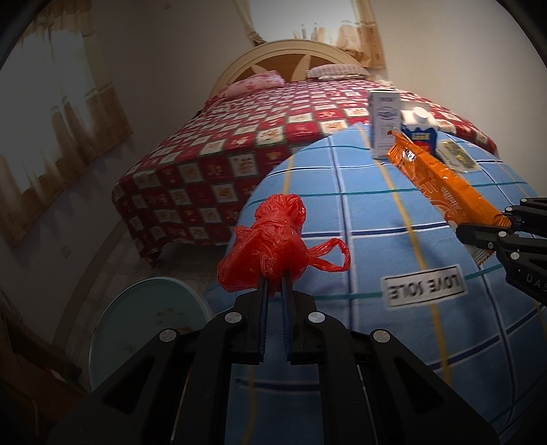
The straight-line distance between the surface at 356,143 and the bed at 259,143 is 12 in.
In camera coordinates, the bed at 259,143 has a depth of 23 in.
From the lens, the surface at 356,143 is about 15 in away.
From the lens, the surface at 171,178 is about 28 in away.
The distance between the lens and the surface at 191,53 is 71 in.
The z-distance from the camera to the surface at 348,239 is 9 in.
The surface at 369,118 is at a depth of 12 in.
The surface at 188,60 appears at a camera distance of 74 in.
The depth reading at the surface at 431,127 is 10 in.
